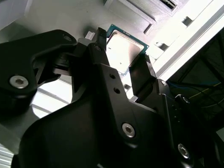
Comparing the spot at (8, 85) with the spot at (141, 17), the nearer to the camera is the spot at (8, 85).
The camera sees the spot at (205, 75) at a depth of 48.9 inches.
The cpu near (119, 50) appears at a camera distance of 5.9 inches.
Of the spot at (161, 0) and the spot at (64, 111), the more remote from the camera is the spot at (161, 0).
In camera coordinates, the spot at (81, 137) has a depth of 2.5 inches.
